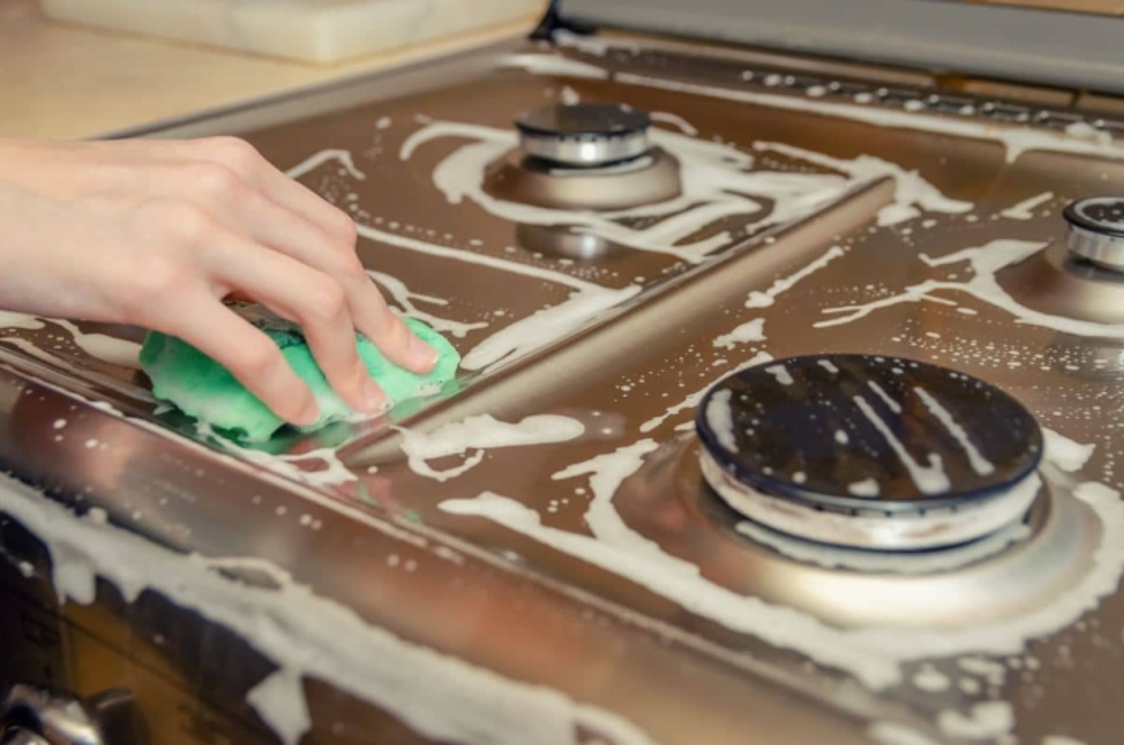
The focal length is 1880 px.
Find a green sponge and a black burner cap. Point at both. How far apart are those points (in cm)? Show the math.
Green sponge: at (247, 409), depth ≈ 59.3 cm
Black burner cap: at (868, 433), depth ≈ 54.9 cm
Offset across the image ≈ 18.9 cm
Depth offset = 59.3 - 54.9 = 4.4 cm
Total distance = sqrt(offset across the image^2 + depth offset^2) = sqrt(18.9^2 + 4.4^2) = 19.4 cm
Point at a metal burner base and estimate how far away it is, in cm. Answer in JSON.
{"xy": [875, 520], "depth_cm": 52.1}
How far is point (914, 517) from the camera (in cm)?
52.1
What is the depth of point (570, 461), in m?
0.599
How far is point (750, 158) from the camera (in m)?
0.887
